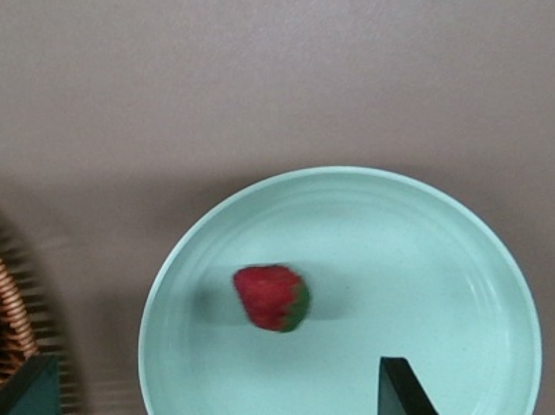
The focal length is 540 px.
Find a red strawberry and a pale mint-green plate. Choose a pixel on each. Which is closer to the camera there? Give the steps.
Red strawberry: pixel (273, 294), depth ~ 25.6 cm
Pale mint-green plate: pixel (257, 410), depth ~ 29.1 cm
Depths: 25.6 < 29.1
Answer: red strawberry
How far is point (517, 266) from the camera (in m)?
0.253
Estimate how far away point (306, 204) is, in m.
0.272
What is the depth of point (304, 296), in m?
0.273
